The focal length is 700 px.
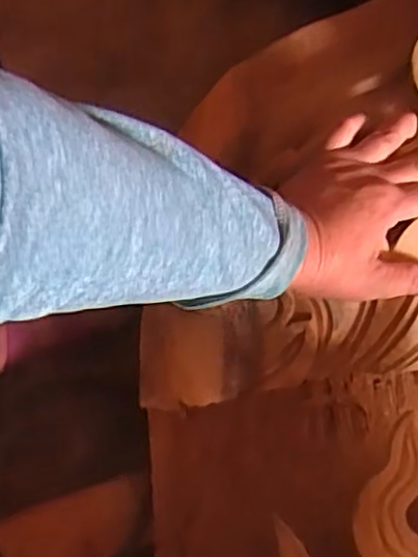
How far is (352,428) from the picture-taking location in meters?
0.524

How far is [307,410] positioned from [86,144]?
1.054ft

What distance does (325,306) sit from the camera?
46.2cm

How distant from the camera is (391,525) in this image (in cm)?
39.8

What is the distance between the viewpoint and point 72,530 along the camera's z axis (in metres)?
0.577

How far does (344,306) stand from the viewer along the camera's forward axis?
0.460 meters

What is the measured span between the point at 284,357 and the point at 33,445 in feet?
0.881

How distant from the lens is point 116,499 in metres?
0.585

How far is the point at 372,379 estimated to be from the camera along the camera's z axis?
52.9 cm

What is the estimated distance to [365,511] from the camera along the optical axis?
1.323 ft

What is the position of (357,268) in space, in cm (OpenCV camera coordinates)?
(9.2, -0.6, 42.7)

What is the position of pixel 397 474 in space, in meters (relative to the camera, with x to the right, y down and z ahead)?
(0.111, 0.116, 0.403)

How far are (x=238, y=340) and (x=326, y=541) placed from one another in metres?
0.169

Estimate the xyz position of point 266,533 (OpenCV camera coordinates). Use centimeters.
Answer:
(4.2, 18.7, 50.9)

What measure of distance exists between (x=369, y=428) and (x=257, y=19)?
0.611m

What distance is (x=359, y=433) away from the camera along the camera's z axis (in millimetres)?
522

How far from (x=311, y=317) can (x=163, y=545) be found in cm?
20.4
